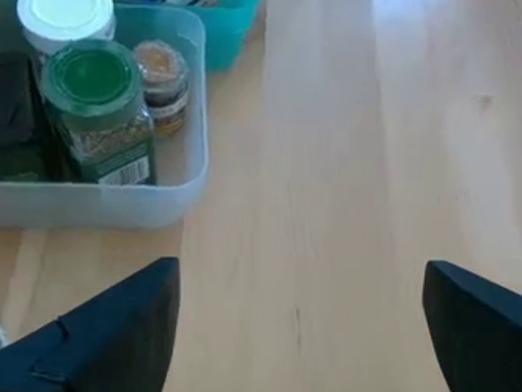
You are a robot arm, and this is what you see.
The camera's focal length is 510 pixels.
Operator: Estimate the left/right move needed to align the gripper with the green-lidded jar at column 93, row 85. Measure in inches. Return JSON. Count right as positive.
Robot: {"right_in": -3.2}
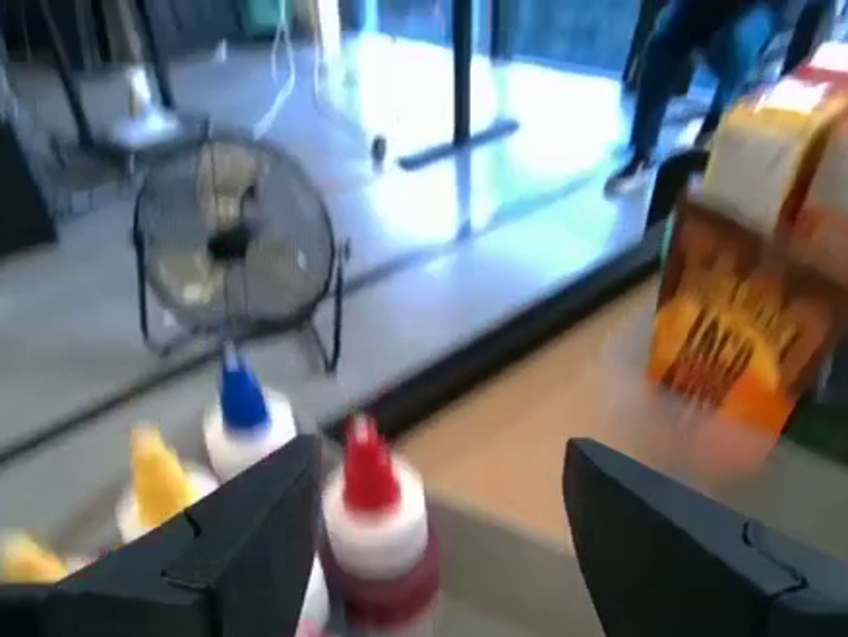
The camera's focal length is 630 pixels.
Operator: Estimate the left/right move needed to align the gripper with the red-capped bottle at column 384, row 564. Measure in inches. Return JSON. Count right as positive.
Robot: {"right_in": -0.4}
